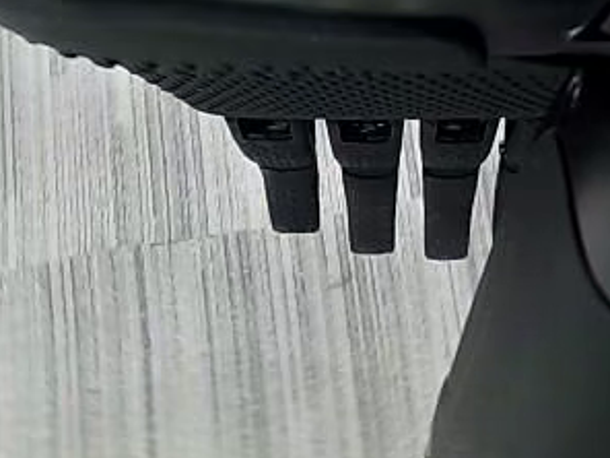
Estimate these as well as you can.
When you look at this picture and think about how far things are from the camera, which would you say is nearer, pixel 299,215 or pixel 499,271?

I'd say pixel 499,271.

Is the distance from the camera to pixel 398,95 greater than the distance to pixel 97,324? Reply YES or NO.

NO

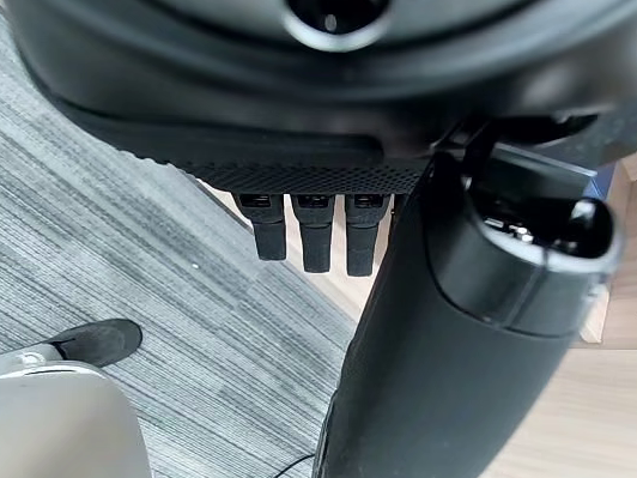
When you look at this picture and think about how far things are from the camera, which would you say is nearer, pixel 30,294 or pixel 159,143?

I'd say pixel 159,143.

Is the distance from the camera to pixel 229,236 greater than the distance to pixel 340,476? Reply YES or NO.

YES

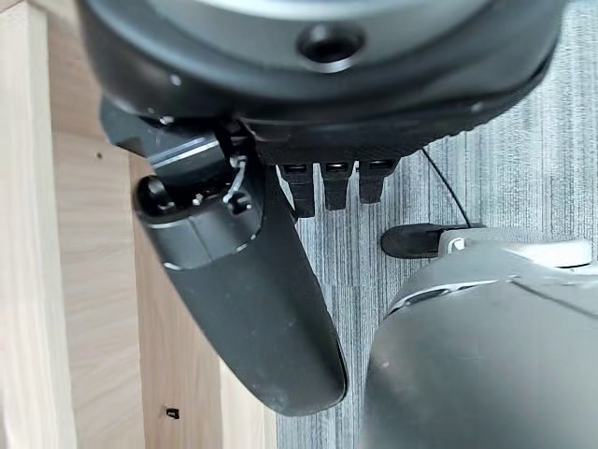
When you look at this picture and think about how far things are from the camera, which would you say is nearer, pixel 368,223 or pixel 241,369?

I'd say pixel 241,369.

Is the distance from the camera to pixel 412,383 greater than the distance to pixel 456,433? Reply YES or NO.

YES

